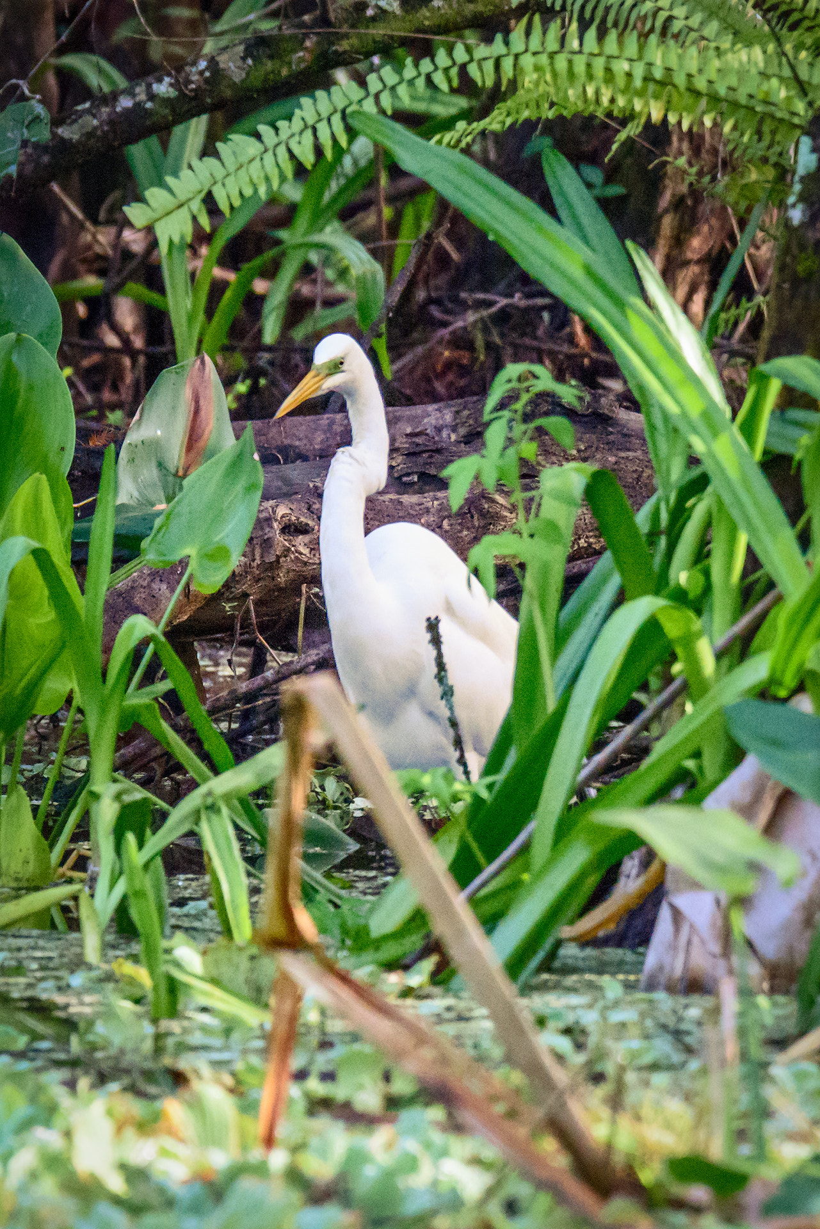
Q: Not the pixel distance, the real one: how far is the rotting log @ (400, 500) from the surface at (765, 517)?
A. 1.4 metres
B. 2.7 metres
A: A
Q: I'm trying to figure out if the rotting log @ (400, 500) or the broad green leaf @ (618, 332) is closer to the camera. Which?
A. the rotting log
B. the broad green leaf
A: B
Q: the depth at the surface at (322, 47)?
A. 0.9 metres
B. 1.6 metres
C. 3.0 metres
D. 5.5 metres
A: C
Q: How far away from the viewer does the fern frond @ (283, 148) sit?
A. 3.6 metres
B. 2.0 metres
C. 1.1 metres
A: B
